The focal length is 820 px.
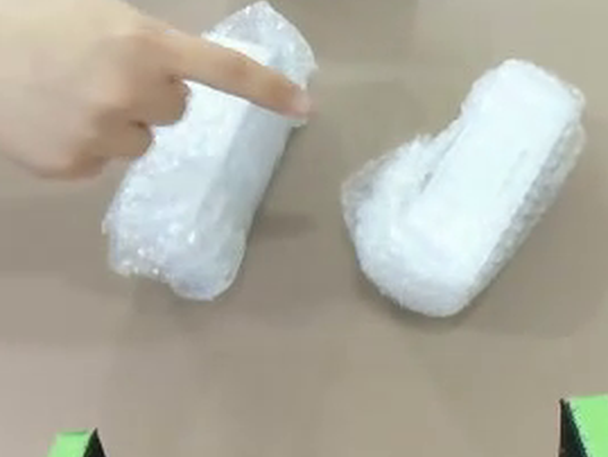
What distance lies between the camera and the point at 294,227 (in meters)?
0.513

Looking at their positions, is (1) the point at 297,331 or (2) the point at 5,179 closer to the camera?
(1) the point at 297,331

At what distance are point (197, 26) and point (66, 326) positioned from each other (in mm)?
242

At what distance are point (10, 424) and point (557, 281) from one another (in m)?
0.346

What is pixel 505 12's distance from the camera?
0.568 m

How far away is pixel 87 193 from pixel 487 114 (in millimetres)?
271

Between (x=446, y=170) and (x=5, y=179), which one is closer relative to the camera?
(x=446, y=170)

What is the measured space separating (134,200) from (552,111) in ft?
0.772

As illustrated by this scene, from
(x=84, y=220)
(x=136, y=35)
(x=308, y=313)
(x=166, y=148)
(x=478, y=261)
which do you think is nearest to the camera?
(x=136, y=35)

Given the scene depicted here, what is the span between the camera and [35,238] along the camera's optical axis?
53.4 cm

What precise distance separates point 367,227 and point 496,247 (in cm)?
6.7

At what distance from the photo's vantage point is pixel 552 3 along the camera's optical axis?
1.857ft

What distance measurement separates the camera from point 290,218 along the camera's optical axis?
51.7 cm

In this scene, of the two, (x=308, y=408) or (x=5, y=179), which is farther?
(x=5, y=179)

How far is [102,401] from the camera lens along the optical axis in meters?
0.479

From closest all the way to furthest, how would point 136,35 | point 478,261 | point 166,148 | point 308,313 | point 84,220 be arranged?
point 136,35 < point 478,261 < point 166,148 < point 308,313 < point 84,220

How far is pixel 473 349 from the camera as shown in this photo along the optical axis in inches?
18.31

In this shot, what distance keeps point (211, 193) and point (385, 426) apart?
162 millimetres

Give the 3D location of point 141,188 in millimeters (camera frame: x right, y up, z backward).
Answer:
(-89, 21, -444)

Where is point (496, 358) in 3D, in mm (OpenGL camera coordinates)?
(111, -75, -462)

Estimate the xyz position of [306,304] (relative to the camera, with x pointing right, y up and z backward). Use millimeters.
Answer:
(1, -45, -490)

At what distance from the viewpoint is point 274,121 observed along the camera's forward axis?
1.633 ft

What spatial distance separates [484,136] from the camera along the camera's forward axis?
43.2 cm
